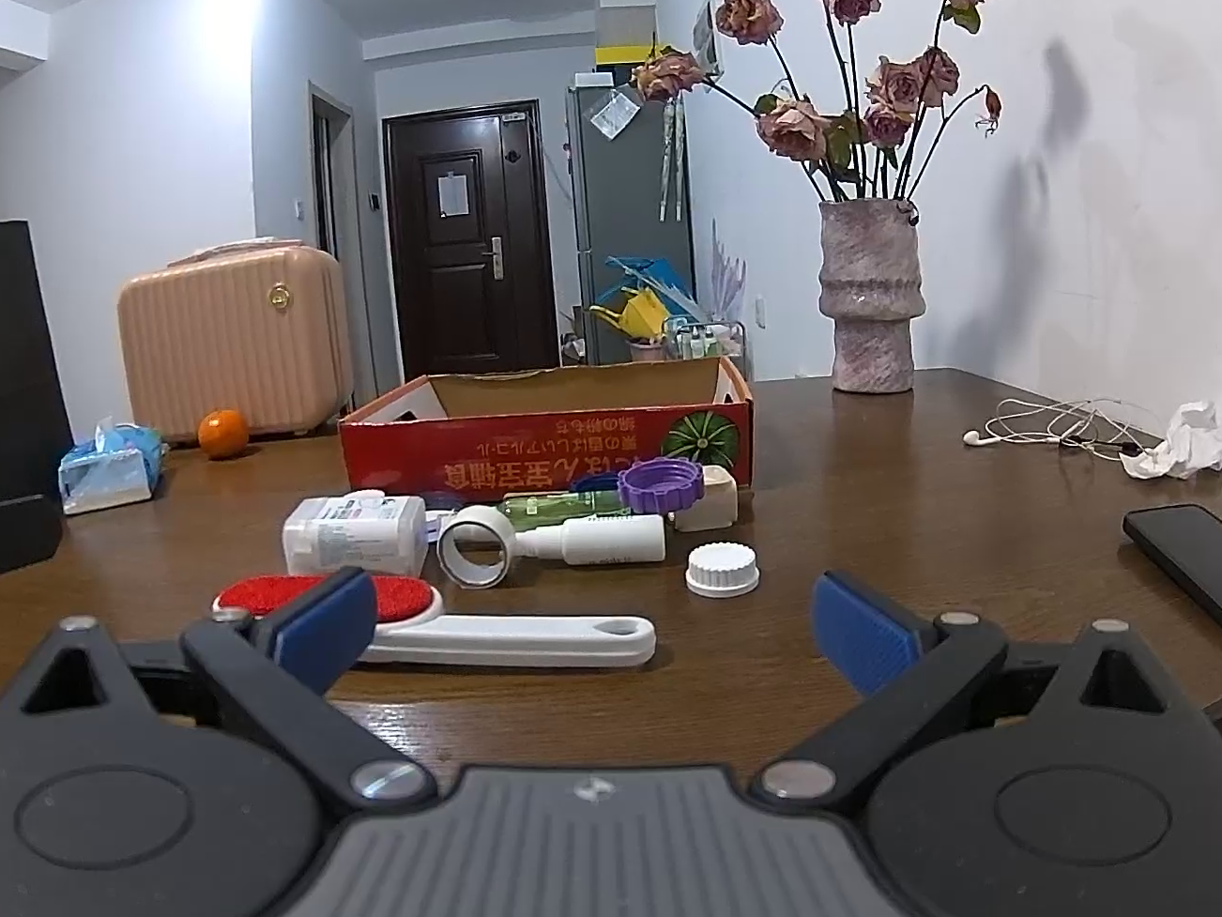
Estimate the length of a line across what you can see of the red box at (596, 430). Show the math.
Actual size ≈ 33.4 cm
Edge pixels: (340, 444), (753, 422)
Size in the image = √((753 - 340)² + (444 - 422)²) = 414 px
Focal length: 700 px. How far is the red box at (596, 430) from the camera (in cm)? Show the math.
Depth = focal length · actual size / size in the image = 700 · 33.4 / 414 = 56.5 cm
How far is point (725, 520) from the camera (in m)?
0.47
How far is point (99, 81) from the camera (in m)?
2.58
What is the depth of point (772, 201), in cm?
194.5
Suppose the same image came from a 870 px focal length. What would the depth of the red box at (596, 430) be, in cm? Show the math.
Depth = focal length · actual size / size in the image = 870 · 33.4 / 414 = 70.2 cm
